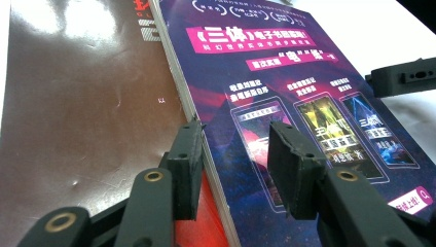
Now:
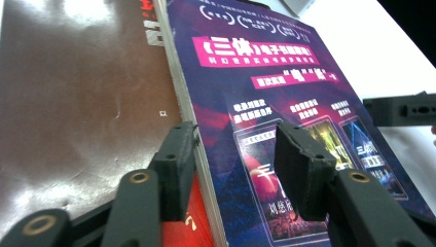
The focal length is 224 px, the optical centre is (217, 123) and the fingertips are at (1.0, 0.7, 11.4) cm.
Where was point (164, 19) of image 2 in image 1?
[158, 16]
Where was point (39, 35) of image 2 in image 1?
[43, 39]
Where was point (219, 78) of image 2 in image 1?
[214, 63]
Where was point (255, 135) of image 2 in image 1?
[252, 112]
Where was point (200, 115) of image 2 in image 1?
[196, 95]
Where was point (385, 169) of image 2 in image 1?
[392, 140]
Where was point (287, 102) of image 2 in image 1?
[284, 81]
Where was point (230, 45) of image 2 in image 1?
[224, 33]
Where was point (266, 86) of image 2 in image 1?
[262, 68]
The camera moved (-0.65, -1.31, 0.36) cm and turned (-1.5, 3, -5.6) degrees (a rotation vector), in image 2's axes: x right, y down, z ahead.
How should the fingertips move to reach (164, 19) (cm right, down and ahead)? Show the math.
Same point in image 1: (158, 16)
Lens distortion: small
With the camera's turn undone = (158, 16) rotated by (1.5, -3, 5.6) degrees = (156, 1)
Shift in y = 1 - 19 = -18 px
Pixels from centre = 1 - 123 = -122 px
Depth = (focal length * move down - pixels from centre * move ahead) / shift = (224 * (-1.31) - (-122) * 0.36) / (-18) = (-293.44 - (-43.92)) / (-18) = -249.52 / (-18) = 13.9 cm
Right of the camera = (x - centre x) * depth / focal length = (164 - 217) * 13.9 / 224 = -3.3 cm
Down from the camera = (y - centre y) * depth / focal length = (19 - 123) * 13.9 / 224 = -6.5 cm
Offset = (right, down, depth) - fingertips = (-3.3, -6.5, 13.9) - (1.0, 0.7, 11.4) = (-4.3, -7.2, 2.5) cm
Between the fingers? no
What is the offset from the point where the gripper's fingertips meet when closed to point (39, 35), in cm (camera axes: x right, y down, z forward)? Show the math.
Same point in image 1: (43, 39)
Lens distortion: small
With the camera's turn undone = (43, 39) rotated by (1.5, -3, 5.6) degrees = (31, 10)
Shift in y = 10 - 35 = -25 px
Pixels from centre = 10 - 123 = -113 px
Depth = (focal length * move down - pixels from centre * move ahead) / shift = (224 * (-1.31) - (-113) * 0.36) / (-25) = (-293.44 - (-40.68)) / (-25) = -252.76 / (-25) = 10.1 cm
Right of the camera = (x - centre x) * depth / focal length = (39 - 217) * 10.1 / 224 = -8.0 cm
Down from the camera = (y - centre y) * depth / focal length = (35 - 123) * 10.1 / 224 = -4.0 cm
Offset = (right, down, depth) - fingertips = (-8.0, -4.0, 10.1) - (1.0, 0.7, 11.4) = (-9.0, -4.7, -1.3) cm
Between the fingers? no
